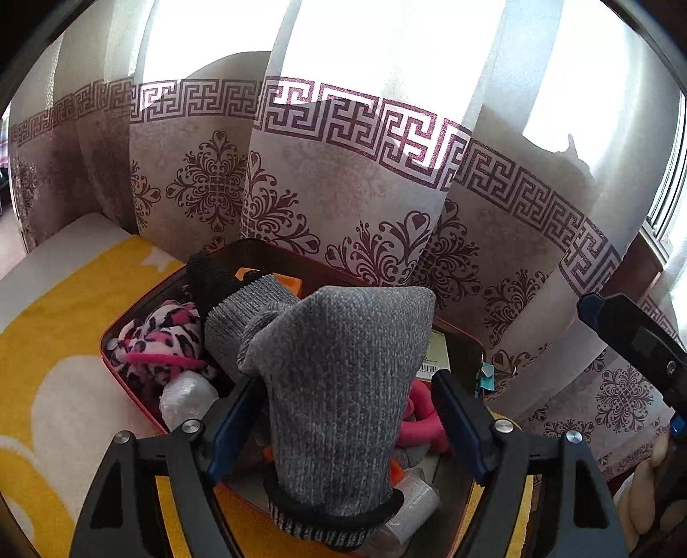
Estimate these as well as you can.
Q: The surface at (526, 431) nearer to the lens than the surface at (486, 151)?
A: no
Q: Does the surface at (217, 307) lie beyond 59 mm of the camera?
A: yes
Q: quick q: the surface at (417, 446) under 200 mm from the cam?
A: yes
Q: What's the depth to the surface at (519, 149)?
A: 174 mm
